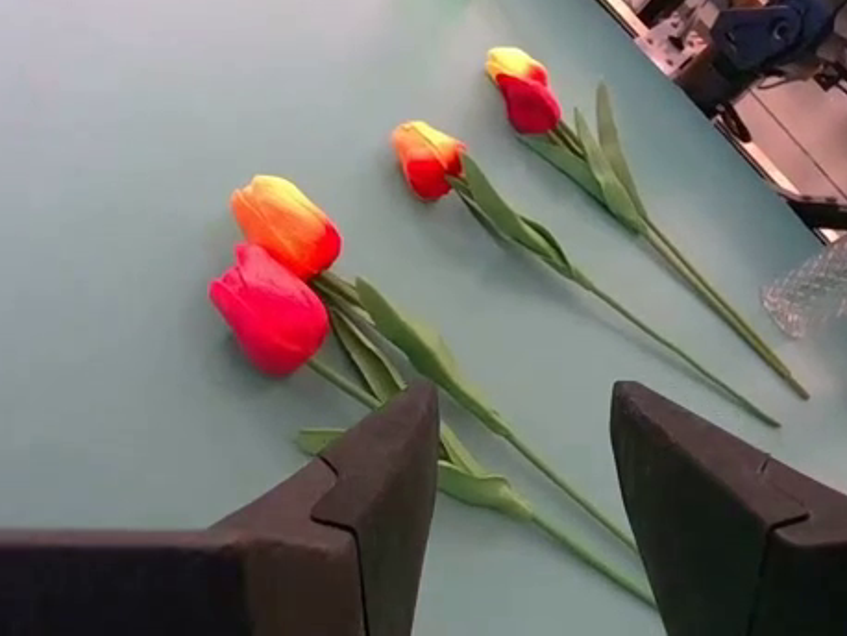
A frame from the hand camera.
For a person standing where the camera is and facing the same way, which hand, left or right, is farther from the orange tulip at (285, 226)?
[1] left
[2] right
2
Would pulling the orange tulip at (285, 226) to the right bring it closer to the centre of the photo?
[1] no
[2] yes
2
